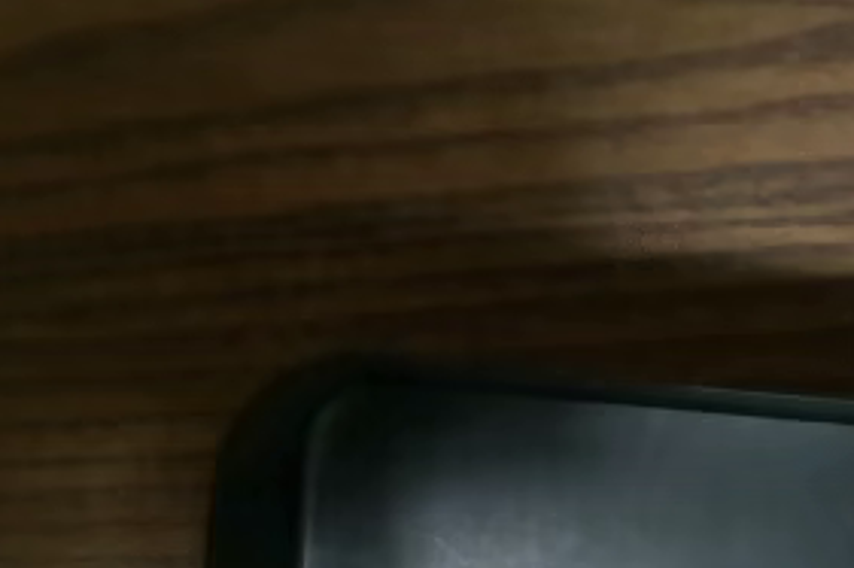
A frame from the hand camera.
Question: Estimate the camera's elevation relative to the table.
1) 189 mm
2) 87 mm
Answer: 1)

